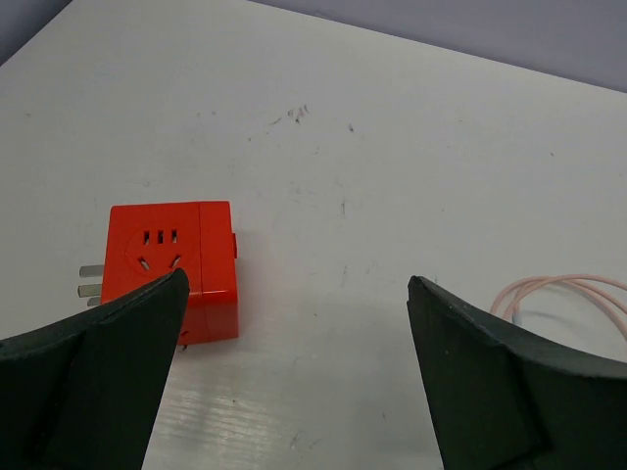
**Question:** Along the gripper's forward direction, how far do the fingertips have left to the red socket cube near <153, 250>, in cm?
**Answer:** 2.9

**Question:** Does the hand's line of travel pass the red socket cube near <153, 250> at a distance of 5 cm or less?
**Answer:** no

